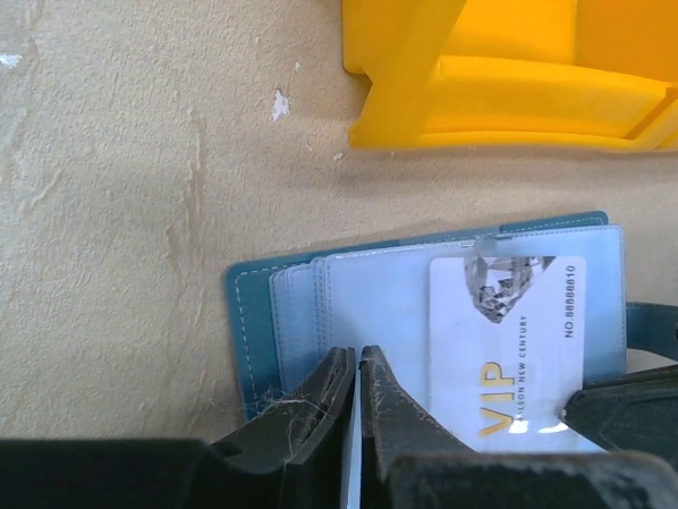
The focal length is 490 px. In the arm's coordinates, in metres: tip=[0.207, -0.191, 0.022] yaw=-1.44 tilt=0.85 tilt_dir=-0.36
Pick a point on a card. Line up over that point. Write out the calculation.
Card: at (506, 320)
Spot straight below the gripper: (337, 348)
Offset right in the image ~ 0.054 m
Offset up in the image ~ 0.008 m
Image right, in the arm's axes = (cos(yaw), sin(yaw)) = (cos(-1.44), sin(-1.44)) = (0.130, -0.991)
Image up, in the arm's axes = (-sin(yaw), cos(yaw)) = (0.991, 0.130)
Move = offset right * image right + offset up * image up = 0.054 * (0.130, -0.991) + 0.008 * (0.991, 0.130) = (0.015, -0.052) m
Target = tip + move = (0.207, -0.191) + (0.015, -0.052) = (0.222, -0.243) m
Distance to move = sqrt(0.015**2 + (-0.052)**2) = 0.054 m
Lined up to begin with (within 0.02 m)? 0.054 >= 0.02, so no
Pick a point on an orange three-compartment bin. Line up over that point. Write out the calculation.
Orange three-compartment bin: at (588, 95)
Spot straight below the gripper: (337, 348)
Offset right in the image ~ 0.060 m
Offset up in the image ~ 0.079 m
Image right, in the arm's axes = (cos(yaw), sin(yaw)) = (cos(-1.44), sin(-1.44)) = (0.130, -0.991)
Image up, in the arm's axes = (-sin(yaw), cos(yaw)) = (0.991, 0.130)
Move = offset right * image right + offset up * image up = 0.060 * (0.130, -0.991) + 0.079 * (0.991, 0.130) = (0.086, -0.049) m
Target = tip + move = (0.207, -0.191) + (0.086, -0.049) = (0.293, -0.240) m
Distance to move = sqrt(0.086**2 + (-0.049)**2) = 0.099 m
Lined up to begin with (within 0.02 m)? 0.099 >= 0.02, so no
